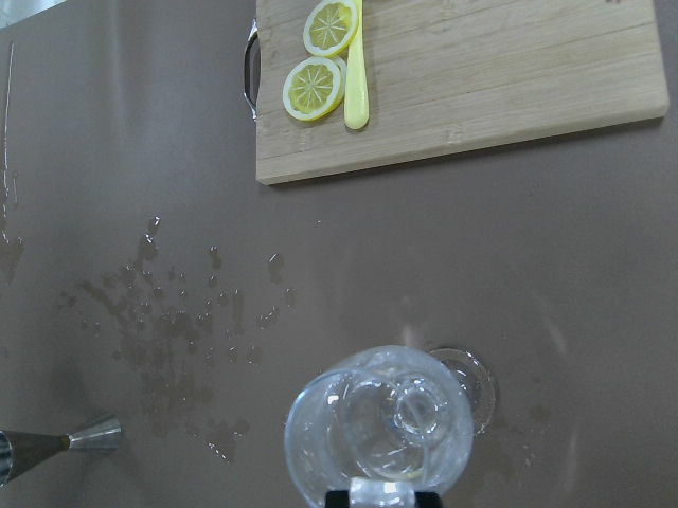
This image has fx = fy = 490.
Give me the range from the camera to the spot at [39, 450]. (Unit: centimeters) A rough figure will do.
43

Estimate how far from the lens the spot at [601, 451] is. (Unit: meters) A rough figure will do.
0.33

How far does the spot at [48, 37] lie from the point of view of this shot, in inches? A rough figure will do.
26

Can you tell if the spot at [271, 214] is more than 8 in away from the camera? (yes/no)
Yes

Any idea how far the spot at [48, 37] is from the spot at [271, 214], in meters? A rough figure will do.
0.45

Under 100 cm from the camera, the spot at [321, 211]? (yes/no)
Yes

